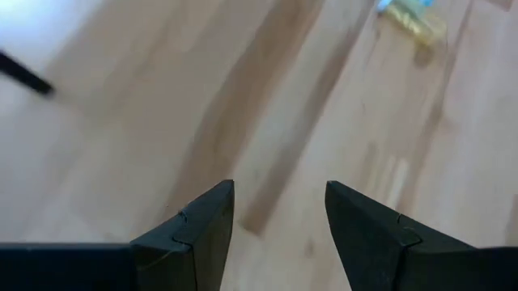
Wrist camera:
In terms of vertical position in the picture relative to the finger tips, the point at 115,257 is further down.
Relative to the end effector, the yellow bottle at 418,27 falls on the right.
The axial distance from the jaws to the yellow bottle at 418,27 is 0.186 m.
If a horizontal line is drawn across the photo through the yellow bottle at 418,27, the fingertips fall below it.
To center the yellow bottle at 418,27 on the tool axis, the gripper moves 0.145 m right and 0.080 m up.
